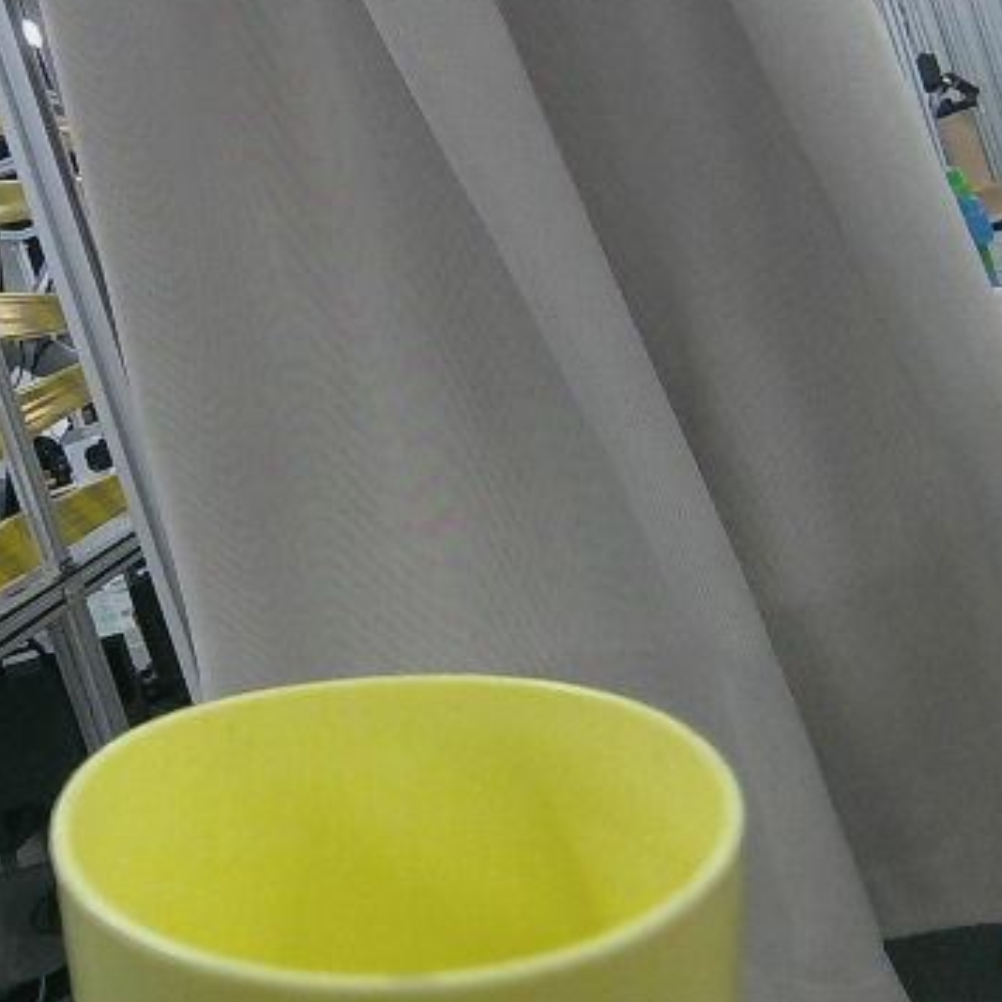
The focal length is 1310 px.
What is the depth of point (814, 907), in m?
0.730
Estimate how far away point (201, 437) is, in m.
0.833
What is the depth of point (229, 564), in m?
0.833
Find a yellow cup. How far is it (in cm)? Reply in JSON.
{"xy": [381, 865], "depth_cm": 15.8}
